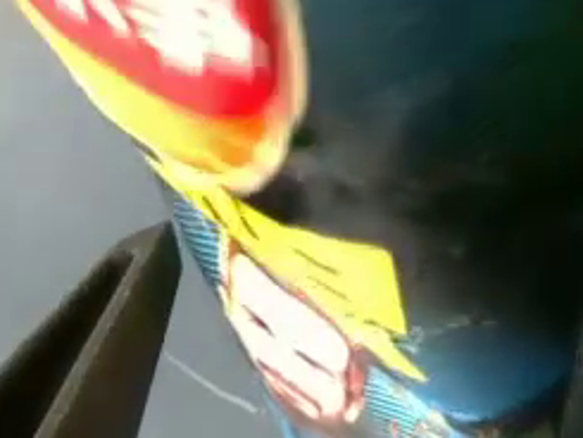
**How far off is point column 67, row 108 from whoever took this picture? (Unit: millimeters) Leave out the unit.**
311

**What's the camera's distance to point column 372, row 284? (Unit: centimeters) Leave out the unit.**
7.0

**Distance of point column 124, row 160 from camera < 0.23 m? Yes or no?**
No

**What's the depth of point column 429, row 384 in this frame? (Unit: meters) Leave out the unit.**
0.083

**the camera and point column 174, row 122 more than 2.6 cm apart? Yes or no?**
Yes

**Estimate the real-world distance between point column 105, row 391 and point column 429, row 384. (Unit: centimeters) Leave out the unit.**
4.0

